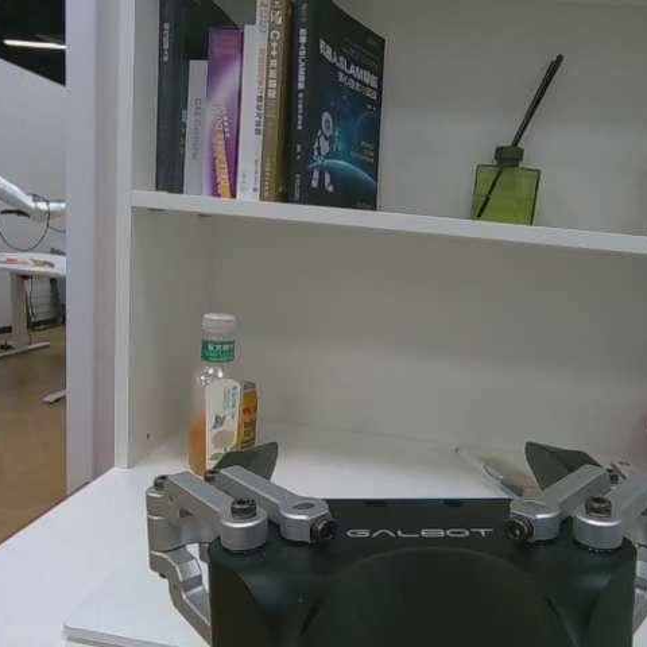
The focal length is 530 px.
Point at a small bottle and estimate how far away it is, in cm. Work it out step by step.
Position in the image: (515, 189)
Endpoints: (475, 180), (536, 187)
Span in pixels = sqrt((536 - 475)^2 + (187 - 180)^2) = 61 px
True span ≈ 8.4 cm
Distance from the camera = focal length * true span / span in pixels = 530 * 8.4 / 61 = 73.0 cm
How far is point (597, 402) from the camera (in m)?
0.80
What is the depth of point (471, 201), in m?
0.77
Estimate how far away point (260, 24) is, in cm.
58.2
